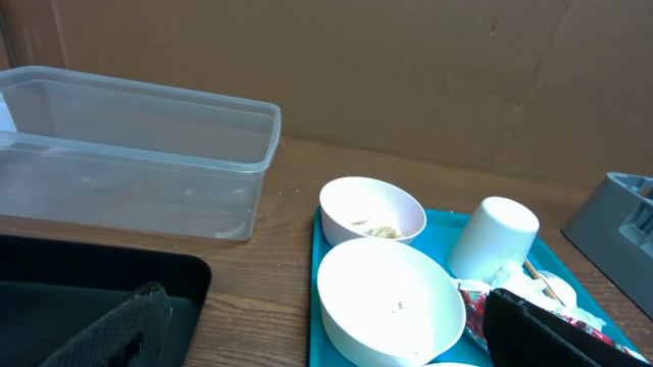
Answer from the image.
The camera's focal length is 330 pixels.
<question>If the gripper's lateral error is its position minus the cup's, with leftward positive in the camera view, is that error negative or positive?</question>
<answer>positive</answer>
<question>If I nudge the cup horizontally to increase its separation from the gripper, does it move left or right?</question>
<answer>right</answer>
